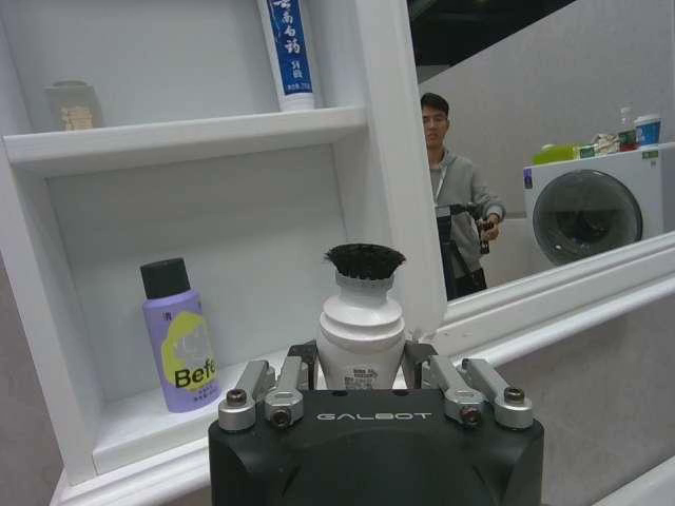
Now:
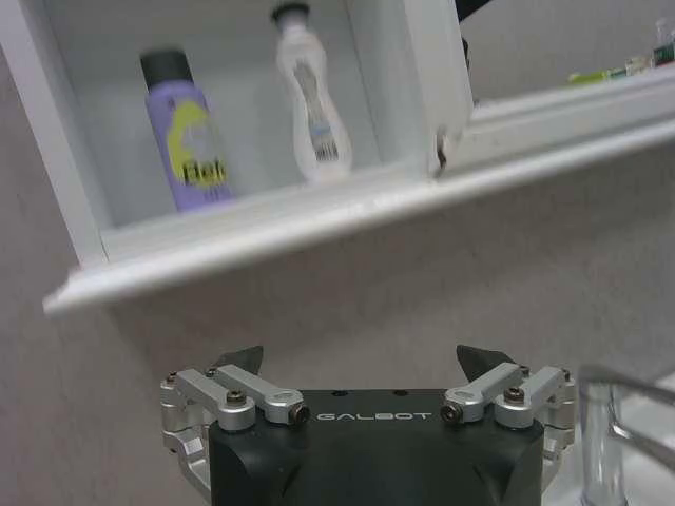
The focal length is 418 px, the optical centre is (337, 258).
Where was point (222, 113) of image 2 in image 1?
[212, 291]
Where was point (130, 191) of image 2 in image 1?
[122, 373]
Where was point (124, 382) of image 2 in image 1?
out of view
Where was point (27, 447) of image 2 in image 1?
out of view
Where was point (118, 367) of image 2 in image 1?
out of view
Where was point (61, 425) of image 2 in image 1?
out of view
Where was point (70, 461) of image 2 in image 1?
out of view
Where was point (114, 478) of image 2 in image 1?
out of view
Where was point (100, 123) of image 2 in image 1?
[96, 313]
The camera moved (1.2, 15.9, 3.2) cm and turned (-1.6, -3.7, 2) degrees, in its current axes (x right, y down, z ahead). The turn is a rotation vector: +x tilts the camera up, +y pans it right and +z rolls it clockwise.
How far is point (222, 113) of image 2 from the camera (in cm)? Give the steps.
In image 1: (212, 291)
Lens distortion: small
With the camera's turn undone = (212, 291) rotated by (1.6, 3.7, -2) degrees = (242, 283)
Parallax in y = 283 - 113 = 170 px
Pixels from centre = 283 - 258 = 25 px
Depth = (focal length * move down - pixels from centre * move ahead) / parallax = (418 * 15.9 - 25 * 3.2) / 170 = (6646.2 - 80) / 170 = 6566.2 / 170 = 38.6 cm
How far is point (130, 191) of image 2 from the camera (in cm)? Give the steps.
In image 1: (122, 373)
Lens distortion: small
With the camera's turn undone = (122, 373) rotated by (1.6, 3.7, -2) degrees = (160, 364)
Parallax in y = 364 - 191 = 173 px
Pixels from centre = 364 - 258 = 106 px
Depth = (focal length * move down - pixels from centre * move ahead) / parallax = (418 * 15.9 - 106 * 3.2) / 173 = (6646.2 - 339.2) / 173 = 6307 / 173 = 36.5 cm
